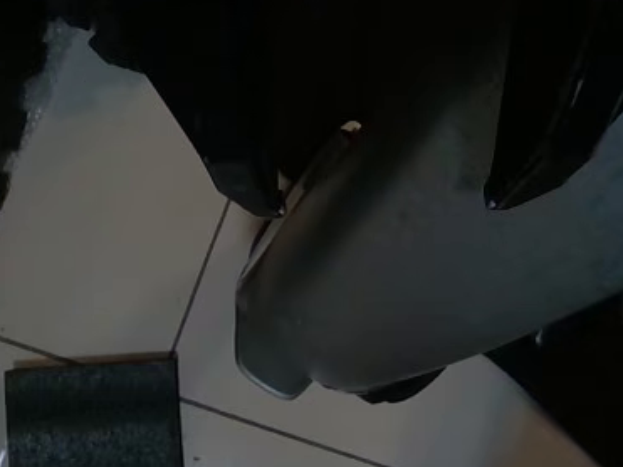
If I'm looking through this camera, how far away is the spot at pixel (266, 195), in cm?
10.9 cm
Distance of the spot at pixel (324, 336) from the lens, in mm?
217 mm
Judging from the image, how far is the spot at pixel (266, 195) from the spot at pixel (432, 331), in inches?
3.6 in
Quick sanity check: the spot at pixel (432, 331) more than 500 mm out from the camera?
No
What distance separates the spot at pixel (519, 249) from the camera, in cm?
13.3 cm
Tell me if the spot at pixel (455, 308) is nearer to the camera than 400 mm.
Yes
